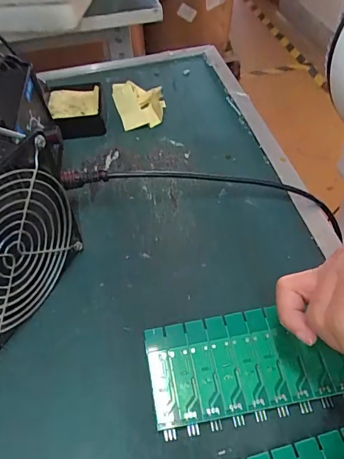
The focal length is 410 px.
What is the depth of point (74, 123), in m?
0.452
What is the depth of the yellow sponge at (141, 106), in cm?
47.1
